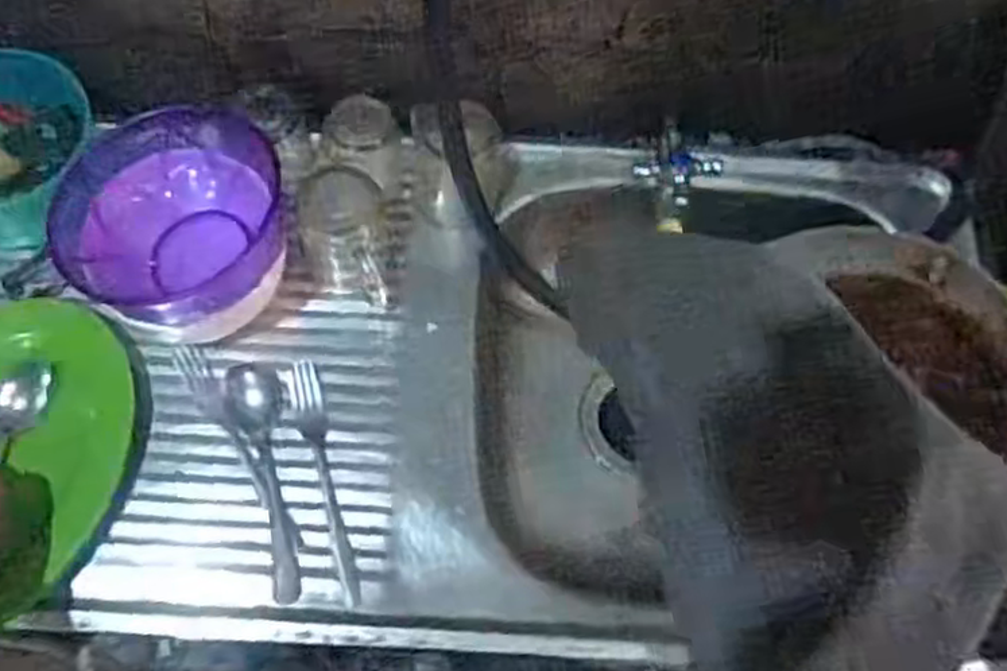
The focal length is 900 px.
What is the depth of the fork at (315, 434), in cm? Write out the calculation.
Edge pixels: (301, 360), (347, 604)
Real size across the view ≈ 17.8 cm
Apparent size = √((347 - 301)² + (604 - 360)²) = 248 px
Distance from the camera = focal length · real size / apparent size = 900 · 17.8 / 248 = 64.6 cm
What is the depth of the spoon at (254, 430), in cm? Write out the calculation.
Edge pixels: (249, 363), (280, 604)
Real size across the view ≈ 17.2 cm
Apparent size = √((280 - 249)² + (604 - 363)²) = 243 px
Distance from the camera = focal length · real size / apparent size = 900 · 17.2 / 243 = 63.7 cm
